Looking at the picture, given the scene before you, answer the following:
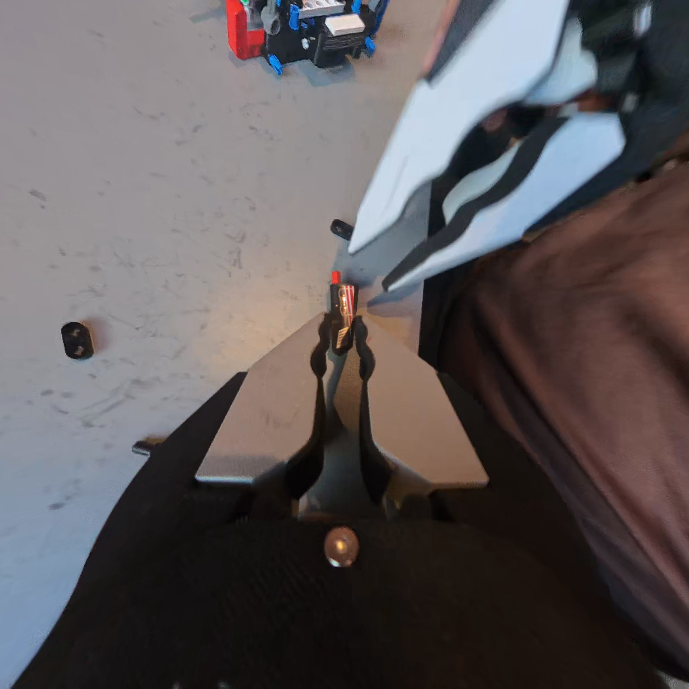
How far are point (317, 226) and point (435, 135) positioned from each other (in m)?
0.079

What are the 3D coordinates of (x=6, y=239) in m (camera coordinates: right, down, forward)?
(-0.136, -0.042, 0.117)

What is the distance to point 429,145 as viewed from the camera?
0.106 metres

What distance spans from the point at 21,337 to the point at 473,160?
0.268 metres

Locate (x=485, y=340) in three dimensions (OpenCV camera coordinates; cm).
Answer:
(11.3, -0.3, 23.1)

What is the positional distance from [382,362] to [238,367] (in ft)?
0.241

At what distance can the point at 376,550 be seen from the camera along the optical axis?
49 mm

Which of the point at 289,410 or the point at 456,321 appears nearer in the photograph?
the point at 289,410

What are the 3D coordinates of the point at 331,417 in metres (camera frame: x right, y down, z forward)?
(-0.006, 0.037, 0.147)

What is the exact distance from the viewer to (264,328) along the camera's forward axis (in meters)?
0.145

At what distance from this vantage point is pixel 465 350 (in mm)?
243

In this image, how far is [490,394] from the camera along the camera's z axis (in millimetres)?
216

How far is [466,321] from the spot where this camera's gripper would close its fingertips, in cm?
14.6

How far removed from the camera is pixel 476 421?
0.256 feet

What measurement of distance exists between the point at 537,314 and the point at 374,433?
19.3cm

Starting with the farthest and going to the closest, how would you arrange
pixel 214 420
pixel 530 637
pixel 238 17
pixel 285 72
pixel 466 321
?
pixel 466 321, pixel 285 72, pixel 238 17, pixel 214 420, pixel 530 637

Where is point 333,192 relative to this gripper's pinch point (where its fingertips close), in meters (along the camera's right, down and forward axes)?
(-0.007, -0.077, 0.023)

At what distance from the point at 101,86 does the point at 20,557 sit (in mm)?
204

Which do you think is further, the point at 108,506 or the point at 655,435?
the point at 655,435

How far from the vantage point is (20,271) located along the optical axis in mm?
116

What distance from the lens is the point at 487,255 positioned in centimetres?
31.7

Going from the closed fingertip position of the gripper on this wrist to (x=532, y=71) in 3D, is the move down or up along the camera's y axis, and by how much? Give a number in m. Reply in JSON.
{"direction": "up", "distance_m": 0.075}

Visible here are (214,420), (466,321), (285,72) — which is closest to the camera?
(214,420)

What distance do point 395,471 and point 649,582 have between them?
8.46 inches

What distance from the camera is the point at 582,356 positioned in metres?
0.181

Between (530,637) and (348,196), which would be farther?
(348,196)

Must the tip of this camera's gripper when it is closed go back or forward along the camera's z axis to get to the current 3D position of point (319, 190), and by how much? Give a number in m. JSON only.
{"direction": "forward", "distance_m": 0.020}
